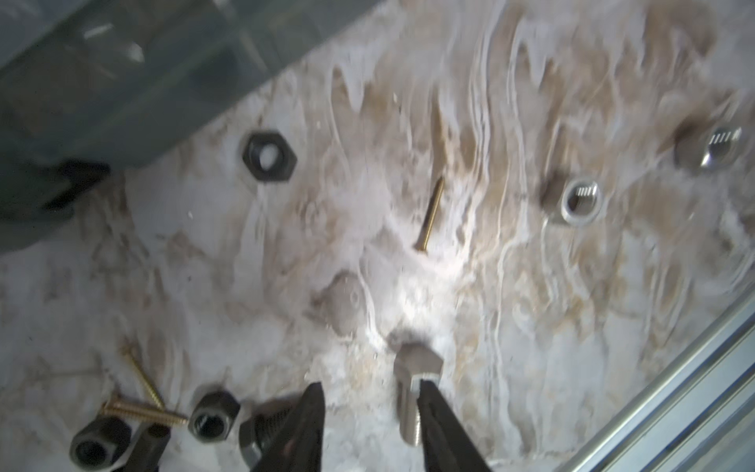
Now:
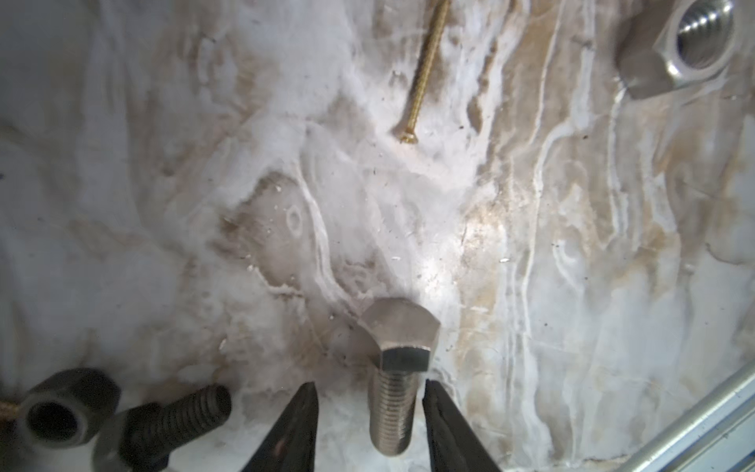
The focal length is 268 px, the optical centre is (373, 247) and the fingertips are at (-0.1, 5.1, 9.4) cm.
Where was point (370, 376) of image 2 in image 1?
[398, 393]
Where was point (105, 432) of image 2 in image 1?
[243, 432]
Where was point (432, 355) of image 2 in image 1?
[439, 379]
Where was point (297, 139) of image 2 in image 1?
[358, 252]
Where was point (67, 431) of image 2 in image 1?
[216, 432]
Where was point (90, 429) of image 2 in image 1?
[229, 431]
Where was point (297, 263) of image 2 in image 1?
[355, 323]
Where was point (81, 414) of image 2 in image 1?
[226, 421]
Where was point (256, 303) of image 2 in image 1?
[329, 348]
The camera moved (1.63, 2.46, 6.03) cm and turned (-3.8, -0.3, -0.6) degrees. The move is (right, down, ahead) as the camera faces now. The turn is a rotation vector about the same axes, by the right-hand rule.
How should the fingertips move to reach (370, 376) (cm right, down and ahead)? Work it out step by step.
Match in image 1: (398, 393)
Lens distortion: small
Corrected for the turn = (398, 393) rotated by (3.8, 0.3, 0.6) degrees = (397, 371)
Shift in x = 397 - 370 = 27 px
Pixels from centre = 397 - 373 = 24 px
Depth = (focal length * move right - pixels from centre * move ahead) / shift = (268 * 1.63 - 24 * 6.03) / 27 = (436.84 - 144.72) / 27 = 292.12 / 27 = 10.8 cm
Right of the camera: about -0.1 cm
Down from the camera: about 4.8 cm
From the fingertips = (right, down, depth) - fingertips = (-0.1, 4.8, 10.8) - (-0.1, 5.1, 9.4) = (0.0, -0.3, 1.4) cm
If I closed now, would that point be between the fingertips? maybe
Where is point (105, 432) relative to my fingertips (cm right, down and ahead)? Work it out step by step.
Match in image 1: (243, 432)
Lens distortion: small
Corrected for the turn = (243, 432) rotated by (3.8, 0.3, 0.6) degrees = (248, 405)
Shift in x = 248 - 105 = 143 px
Pixels from centre = 248 - 373 = -125 px
Depth = (focal length * move right - pixels from centre * move ahead) / shift = (268 * 1.63 - (-125) * 6.03) / 143 = (436.84 - (-753.75)) / 143 = 1190.59 / 143 = 8.3 cm
Right of the camera: about -8.4 cm
Down from the camera: about 5.4 cm
From the fingertips = (right, down, depth) - fingertips = (-8.4, 5.4, 8.3) - (-0.1, 5.1, 9.4) = (-8.3, 0.3, -1.1) cm
If I closed now, would that point be between the fingertips? no
